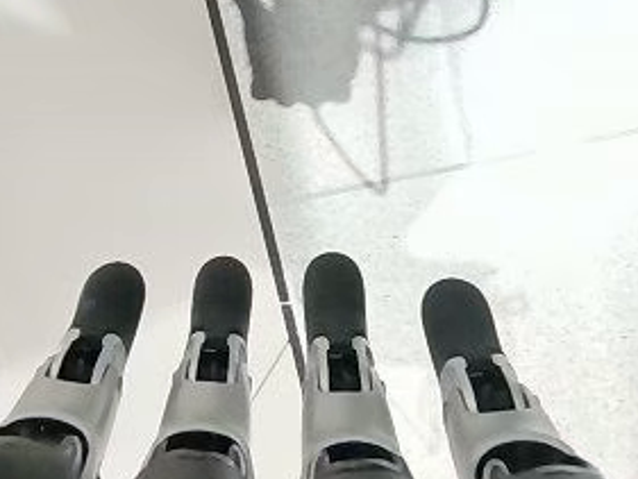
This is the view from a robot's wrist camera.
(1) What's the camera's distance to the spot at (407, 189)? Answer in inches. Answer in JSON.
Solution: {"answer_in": 23.4}
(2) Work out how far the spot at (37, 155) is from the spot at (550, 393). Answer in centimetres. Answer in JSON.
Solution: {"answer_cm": 47.3}
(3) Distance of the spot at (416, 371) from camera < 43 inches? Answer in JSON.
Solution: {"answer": true}
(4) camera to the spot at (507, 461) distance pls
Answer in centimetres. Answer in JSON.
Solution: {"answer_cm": 9.6}
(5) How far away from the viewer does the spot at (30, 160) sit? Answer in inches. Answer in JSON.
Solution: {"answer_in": 10.8}
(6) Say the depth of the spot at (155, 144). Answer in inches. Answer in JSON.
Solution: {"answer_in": 15.2}
